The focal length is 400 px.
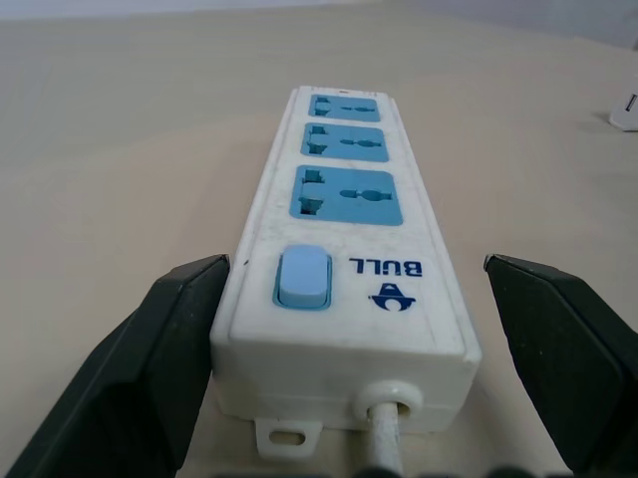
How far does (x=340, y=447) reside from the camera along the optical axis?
0.099 metres

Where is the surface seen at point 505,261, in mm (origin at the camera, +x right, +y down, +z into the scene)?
(45, 5, 94)

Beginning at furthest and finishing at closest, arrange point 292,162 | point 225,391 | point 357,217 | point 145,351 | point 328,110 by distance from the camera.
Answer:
point 328,110
point 292,162
point 357,217
point 225,391
point 145,351

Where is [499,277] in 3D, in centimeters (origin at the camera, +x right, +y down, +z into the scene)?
(4.5, 0.9, 9.7)

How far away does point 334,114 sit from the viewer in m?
0.181

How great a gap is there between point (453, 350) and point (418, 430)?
1.13 inches

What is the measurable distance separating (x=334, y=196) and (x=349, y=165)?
2.2 centimetres

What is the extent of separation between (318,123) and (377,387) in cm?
12.0

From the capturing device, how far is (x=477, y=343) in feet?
0.263

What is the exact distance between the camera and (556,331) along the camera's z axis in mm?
74

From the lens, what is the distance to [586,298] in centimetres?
7.2

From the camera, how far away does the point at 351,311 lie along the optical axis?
0.273 ft

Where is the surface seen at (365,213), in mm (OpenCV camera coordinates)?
(13, -8, 116)

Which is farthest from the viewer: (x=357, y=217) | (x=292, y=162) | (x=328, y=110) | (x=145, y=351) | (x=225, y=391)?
(x=328, y=110)

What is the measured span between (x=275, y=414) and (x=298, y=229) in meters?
0.047

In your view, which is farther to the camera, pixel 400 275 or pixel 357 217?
pixel 357 217

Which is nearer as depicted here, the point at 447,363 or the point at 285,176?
the point at 447,363

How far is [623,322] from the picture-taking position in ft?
0.218

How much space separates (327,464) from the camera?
0.096m

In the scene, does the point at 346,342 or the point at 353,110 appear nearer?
the point at 346,342

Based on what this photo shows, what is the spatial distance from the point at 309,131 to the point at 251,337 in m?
0.108

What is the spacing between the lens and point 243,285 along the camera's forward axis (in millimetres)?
88
